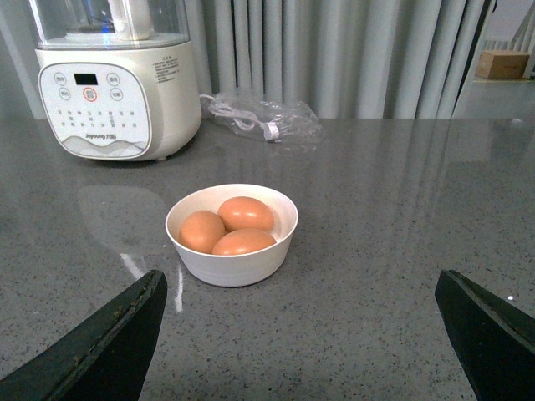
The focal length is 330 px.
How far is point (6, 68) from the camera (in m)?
0.694
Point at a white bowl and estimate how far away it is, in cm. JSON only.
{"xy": [232, 261], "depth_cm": 25.4}
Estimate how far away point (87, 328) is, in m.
0.073
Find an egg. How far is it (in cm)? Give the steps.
Location: (244, 213)
Edge pixels: (216, 214), (273, 214)
Size in pixels = 273 - 216 = 57 px
Physical size: about 5.5 cm
Depth = focal length * physical size / size in pixels = 330 * 5.5 / 57 = 31.8 cm
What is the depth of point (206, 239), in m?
0.286
